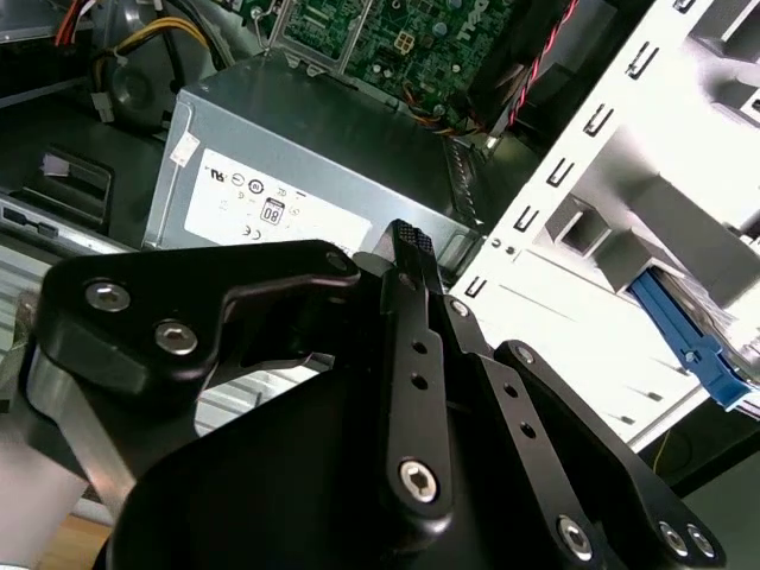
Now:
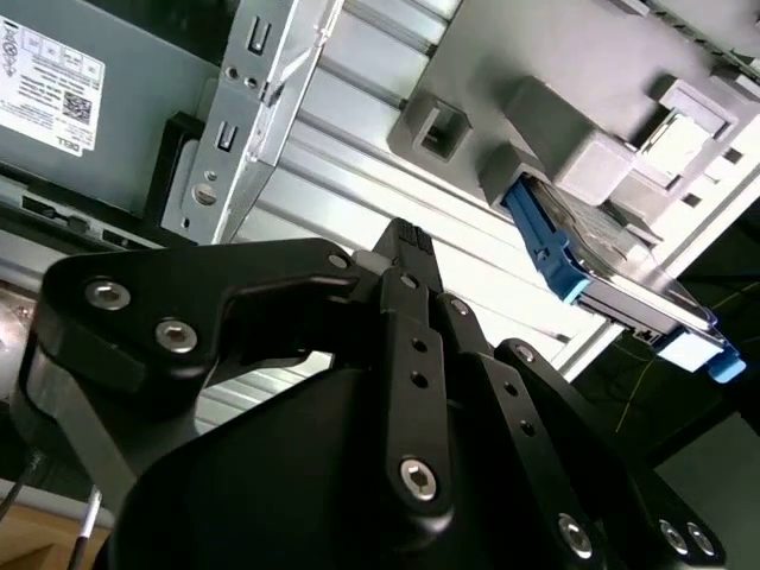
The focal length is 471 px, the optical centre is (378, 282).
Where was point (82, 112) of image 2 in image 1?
hidden
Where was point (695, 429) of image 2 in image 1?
[735, 456]
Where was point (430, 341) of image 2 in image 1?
on the gripper
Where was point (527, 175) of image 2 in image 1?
[655, 267]
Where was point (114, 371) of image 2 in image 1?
on the gripper
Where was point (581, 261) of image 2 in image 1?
[736, 369]
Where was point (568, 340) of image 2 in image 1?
[659, 398]
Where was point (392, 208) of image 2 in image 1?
[512, 284]
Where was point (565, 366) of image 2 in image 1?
[652, 424]
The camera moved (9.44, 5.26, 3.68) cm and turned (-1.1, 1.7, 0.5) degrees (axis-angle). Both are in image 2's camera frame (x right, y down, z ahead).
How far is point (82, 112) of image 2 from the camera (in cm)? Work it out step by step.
Same point in image 1: hidden, so can't triangulate
Depth ≈ 18.6 cm
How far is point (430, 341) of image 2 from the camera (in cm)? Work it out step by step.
Same point in image 1: it moves with the camera, so can't triangulate
Depth ≈ 9.8 cm
